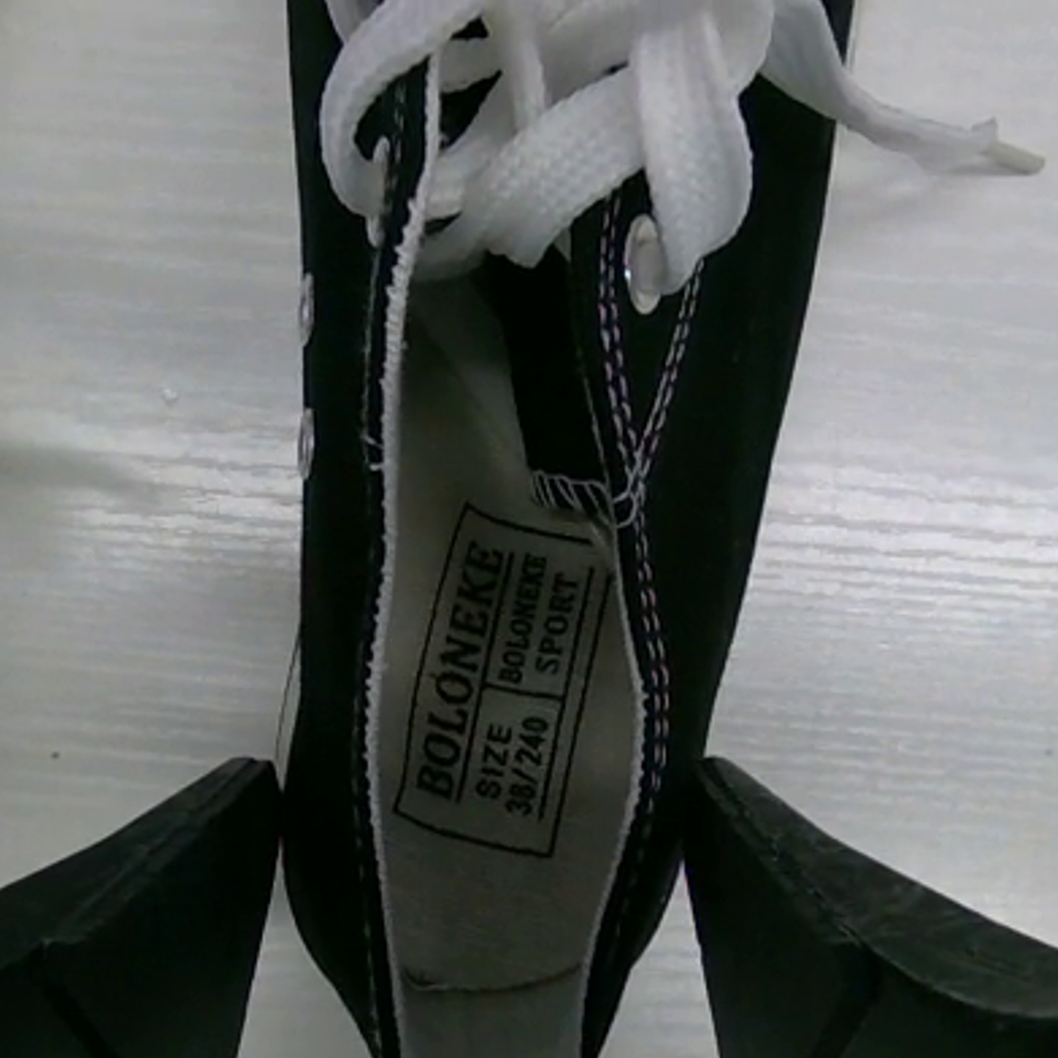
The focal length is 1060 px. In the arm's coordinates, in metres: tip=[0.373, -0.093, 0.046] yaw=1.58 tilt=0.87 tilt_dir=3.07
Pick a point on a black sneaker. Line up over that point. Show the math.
Black sneaker: pixel (561, 190)
Where the gripper would land: (473, 761)
Offset right in the picture ≈ 0.007 m
Offset up in the picture ≈ 0.062 m
Picture right, in the arm's axes = (cos(yaw), sin(yaw)) = (cos(1.58), sin(1.58)) = (-0.009, 1.000)
Picture up, in the arm's axes = (-sin(yaw), cos(yaw)) = (-1.000, -0.009)
Move = offset right × picture right + offset up × picture up = 0.007 × (-0.009, 1.000) + 0.062 × (-1.000, -0.009) = (-0.062, 0.006) m
Goal = tip + move = (0.373, -0.093) + (-0.062, 0.006) = (0.311, -0.087) m
Distance to move = √((-0.062)² + 0.006²) = 0.062 m
Lined up before the move (within 0.02 m)? 0.062 ≥ 0.02, so no
